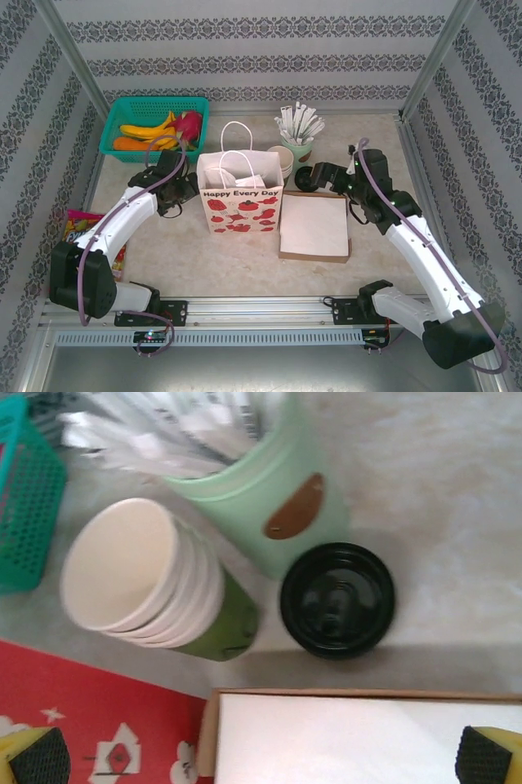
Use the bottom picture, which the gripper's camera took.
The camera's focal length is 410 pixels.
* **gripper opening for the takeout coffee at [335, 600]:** 0.09 meters
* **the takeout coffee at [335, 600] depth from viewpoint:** 0.32 meters
